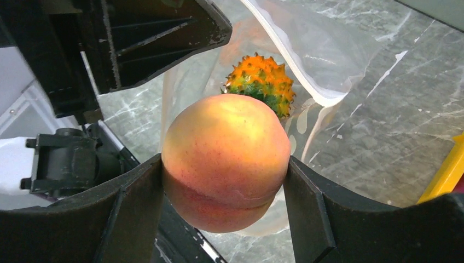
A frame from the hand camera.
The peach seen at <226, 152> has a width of 2.5 inches.
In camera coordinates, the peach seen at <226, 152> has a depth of 4.3 inches.
